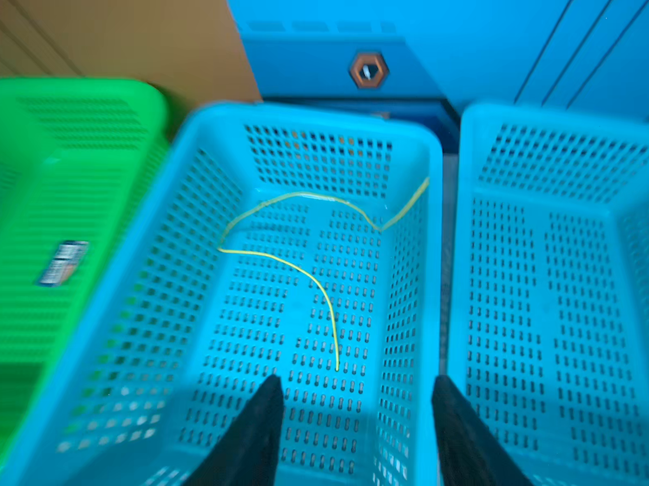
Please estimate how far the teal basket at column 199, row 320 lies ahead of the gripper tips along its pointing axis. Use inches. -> 6.5
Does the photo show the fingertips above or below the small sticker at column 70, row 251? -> below
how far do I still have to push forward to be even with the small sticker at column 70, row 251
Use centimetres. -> 22.9
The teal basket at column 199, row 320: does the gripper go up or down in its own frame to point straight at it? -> down
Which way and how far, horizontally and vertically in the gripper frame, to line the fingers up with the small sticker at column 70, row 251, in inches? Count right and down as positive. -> (-14.2, 3.2)
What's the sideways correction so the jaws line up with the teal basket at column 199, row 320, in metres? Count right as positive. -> -0.178
